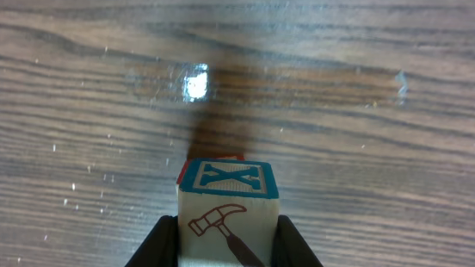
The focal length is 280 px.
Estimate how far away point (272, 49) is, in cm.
12.7
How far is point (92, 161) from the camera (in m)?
0.14
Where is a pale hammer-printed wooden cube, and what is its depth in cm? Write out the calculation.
Position in the image: (228, 195)
Edges: (178, 215), (276, 223)
Size in pixels = √((276 − 178)² + (223 − 215)²) = 98 px
Actual size ≈ 3.0 cm
Distance = focal length × actual size ÷ size in pixels = 280 × 3.0 ÷ 98 = 8.6 cm
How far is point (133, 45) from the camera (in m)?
0.13
